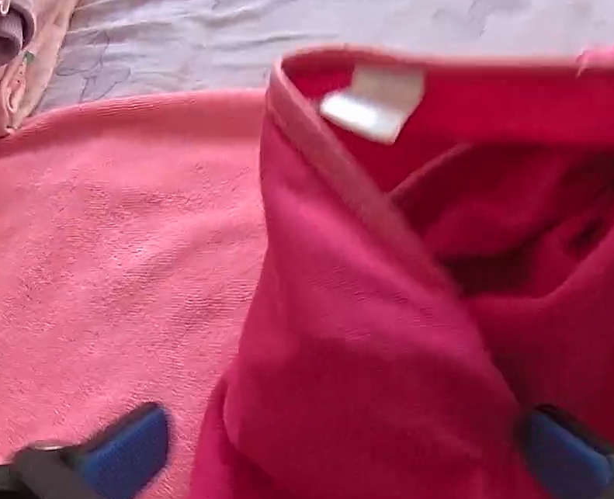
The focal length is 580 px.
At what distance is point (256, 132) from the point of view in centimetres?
22.8

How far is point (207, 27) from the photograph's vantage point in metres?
0.284

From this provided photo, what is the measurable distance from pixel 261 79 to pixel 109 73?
0.270 feet

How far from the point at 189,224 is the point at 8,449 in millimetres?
104

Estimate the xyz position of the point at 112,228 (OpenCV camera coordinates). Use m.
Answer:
(-0.075, -0.008, 0.214)

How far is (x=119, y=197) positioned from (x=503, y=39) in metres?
0.193

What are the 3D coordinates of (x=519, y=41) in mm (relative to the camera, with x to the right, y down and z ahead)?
(103, -104, 260)

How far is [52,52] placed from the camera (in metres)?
0.292

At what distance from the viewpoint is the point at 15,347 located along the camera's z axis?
0.191 metres

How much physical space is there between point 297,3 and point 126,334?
0.639 ft

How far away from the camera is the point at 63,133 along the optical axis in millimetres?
247

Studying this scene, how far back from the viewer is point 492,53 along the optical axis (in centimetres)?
25.7

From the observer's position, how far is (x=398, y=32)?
0.883 ft

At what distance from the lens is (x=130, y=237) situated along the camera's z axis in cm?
21.1

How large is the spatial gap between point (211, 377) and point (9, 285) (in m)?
0.094

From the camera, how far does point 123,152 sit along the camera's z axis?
23.4 centimetres

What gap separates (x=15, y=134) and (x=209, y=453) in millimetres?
186

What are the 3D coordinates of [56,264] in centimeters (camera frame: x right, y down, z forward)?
(-9.6, 0.5, 20.8)
